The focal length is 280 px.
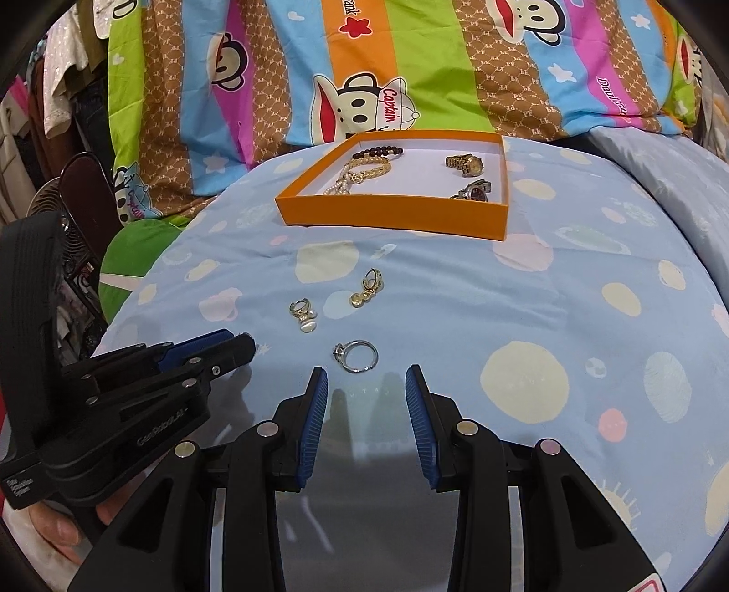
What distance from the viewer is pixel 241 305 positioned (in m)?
0.206

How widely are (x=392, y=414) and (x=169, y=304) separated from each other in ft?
0.787

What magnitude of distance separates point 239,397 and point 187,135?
2.018ft

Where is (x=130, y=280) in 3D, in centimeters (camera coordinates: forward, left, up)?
(42.8, 48.5, 5.4)

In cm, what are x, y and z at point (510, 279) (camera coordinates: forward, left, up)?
(16.7, -9.4, 1.8)

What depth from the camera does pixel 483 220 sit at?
0.609 feet

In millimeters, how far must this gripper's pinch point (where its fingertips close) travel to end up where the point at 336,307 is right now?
68

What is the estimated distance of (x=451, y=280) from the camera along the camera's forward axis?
17.6cm

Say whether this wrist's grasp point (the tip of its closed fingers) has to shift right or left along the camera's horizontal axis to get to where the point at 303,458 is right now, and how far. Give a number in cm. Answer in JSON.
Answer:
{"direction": "left", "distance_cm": 1.9}

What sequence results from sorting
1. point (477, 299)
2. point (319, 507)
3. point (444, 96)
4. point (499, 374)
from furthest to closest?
point (444, 96) > point (477, 299) > point (499, 374) > point (319, 507)

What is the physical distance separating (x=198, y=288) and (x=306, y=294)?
12.4 cm

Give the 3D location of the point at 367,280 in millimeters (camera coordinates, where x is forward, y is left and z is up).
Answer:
(192, -1, 18)

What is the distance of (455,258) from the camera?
187mm

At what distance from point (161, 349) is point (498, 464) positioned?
0.180 meters

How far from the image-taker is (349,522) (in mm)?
98

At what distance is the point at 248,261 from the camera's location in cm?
24.4

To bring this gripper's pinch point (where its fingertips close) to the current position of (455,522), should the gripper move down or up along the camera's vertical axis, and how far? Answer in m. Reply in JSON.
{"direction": "down", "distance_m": 0.055}

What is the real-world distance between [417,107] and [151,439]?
592 millimetres

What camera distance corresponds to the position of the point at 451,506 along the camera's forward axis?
0.309ft

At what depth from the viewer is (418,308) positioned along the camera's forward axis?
0.168 m

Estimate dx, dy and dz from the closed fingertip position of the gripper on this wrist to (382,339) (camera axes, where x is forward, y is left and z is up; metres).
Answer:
(0.030, -0.008, 0.018)

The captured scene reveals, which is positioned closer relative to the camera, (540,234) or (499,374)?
(499,374)

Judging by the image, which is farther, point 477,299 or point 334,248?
point 334,248

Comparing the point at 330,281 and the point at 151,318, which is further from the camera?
the point at 151,318

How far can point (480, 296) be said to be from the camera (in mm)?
163

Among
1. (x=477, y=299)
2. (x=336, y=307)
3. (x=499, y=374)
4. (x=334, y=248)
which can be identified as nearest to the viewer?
(x=499, y=374)

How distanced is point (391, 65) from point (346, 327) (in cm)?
53.6
